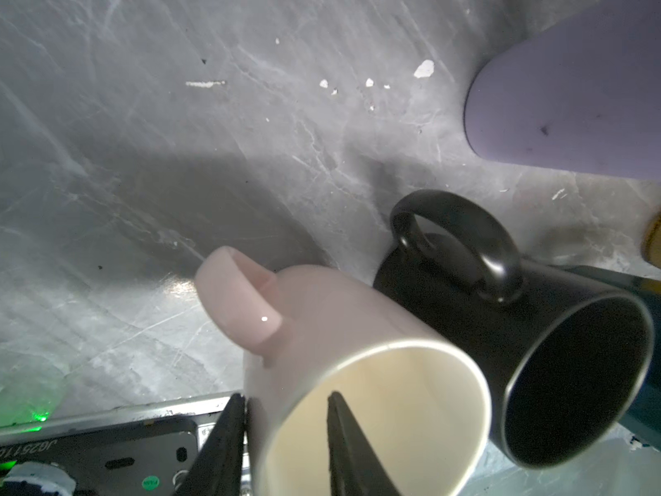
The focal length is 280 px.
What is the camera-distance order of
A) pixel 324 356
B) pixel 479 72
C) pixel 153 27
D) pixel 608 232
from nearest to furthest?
pixel 324 356 → pixel 153 27 → pixel 479 72 → pixel 608 232

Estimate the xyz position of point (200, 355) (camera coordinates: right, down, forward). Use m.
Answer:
(-0.083, 0.063, 0.163)

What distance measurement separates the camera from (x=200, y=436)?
0.17 metres

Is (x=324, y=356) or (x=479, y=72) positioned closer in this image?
(x=324, y=356)

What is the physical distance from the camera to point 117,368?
145 mm

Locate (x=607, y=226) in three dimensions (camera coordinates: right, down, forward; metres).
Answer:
(0.230, -0.017, 0.274)

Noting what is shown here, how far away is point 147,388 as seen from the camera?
15.5 centimetres

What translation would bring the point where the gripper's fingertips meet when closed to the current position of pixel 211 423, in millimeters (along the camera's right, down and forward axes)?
(-62, 55, 77)

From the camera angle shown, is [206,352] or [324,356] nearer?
[324,356]

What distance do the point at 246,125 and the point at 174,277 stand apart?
88 mm

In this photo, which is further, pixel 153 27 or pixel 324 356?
pixel 153 27

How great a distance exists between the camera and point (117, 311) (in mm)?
138

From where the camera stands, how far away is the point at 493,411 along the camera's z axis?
0.12 m

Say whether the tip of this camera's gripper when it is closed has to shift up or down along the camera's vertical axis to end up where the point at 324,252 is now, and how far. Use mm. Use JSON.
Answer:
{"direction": "up", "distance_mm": 49}

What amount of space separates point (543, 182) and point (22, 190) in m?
0.33

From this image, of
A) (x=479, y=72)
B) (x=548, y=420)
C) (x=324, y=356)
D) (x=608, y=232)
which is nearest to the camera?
(x=324, y=356)

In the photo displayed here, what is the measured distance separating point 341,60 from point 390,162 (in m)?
0.06

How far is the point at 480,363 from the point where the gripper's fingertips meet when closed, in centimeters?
8.4

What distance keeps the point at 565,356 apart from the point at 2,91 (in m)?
0.29

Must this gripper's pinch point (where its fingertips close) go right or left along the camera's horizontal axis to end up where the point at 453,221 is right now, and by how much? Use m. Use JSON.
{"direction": "right", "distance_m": 0.066}

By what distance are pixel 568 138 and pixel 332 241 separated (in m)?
0.12

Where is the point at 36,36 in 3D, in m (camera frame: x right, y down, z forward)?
(-0.124, -0.084, 0.100)

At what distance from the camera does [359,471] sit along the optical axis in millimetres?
62

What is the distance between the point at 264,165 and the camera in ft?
0.49

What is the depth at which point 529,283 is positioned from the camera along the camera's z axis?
0.13m

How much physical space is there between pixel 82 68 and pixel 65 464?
19.9 centimetres

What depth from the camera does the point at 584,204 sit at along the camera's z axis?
0.26 meters
